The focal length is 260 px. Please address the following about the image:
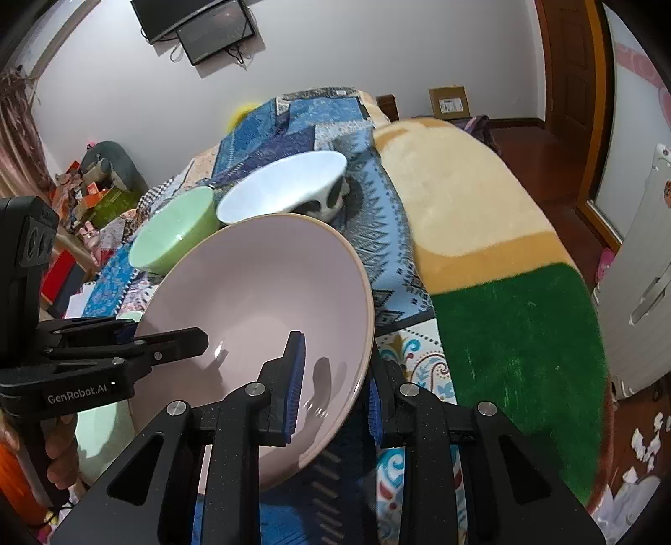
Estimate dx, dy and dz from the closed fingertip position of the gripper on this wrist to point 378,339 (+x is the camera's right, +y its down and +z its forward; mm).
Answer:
(29, -1, 18)

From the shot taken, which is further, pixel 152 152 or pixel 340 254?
pixel 152 152

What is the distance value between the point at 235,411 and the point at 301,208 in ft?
0.573

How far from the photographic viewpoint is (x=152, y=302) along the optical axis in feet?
0.514

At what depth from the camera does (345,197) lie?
0.872 feet

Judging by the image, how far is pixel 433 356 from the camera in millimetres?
130

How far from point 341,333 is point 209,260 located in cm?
11.2

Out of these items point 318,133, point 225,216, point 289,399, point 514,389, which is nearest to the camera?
point 289,399

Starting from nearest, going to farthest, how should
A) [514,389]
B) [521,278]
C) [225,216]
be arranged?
1. [514,389]
2. [521,278]
3. [225,216]

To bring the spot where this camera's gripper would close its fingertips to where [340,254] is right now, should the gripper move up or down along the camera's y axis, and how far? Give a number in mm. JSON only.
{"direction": "up", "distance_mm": 49}

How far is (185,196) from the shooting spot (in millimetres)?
330

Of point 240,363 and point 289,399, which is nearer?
point 289,399

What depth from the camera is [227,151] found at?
2.385 feet

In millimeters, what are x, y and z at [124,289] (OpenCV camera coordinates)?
(-355, 18, 352)

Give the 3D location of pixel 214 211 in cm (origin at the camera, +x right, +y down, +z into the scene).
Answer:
(-13.7, -8.2, 28.8)

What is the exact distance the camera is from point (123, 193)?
1.302m

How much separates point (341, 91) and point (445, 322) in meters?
0.769

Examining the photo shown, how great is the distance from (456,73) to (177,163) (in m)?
1.953

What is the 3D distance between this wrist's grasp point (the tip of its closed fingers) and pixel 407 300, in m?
0.055

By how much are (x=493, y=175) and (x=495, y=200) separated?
34 millimetres

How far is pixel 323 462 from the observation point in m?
0.113

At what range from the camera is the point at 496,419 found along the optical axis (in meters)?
0.056

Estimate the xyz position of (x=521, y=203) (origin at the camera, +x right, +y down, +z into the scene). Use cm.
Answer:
(15.7, -6.1, 16.0)

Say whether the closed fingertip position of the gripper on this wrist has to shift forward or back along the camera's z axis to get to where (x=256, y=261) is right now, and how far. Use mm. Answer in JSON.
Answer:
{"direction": "forward", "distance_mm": 45}

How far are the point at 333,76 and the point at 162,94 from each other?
1055 mm

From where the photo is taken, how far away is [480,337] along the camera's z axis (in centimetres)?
12.6

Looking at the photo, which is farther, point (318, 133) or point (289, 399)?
point (318, 133)
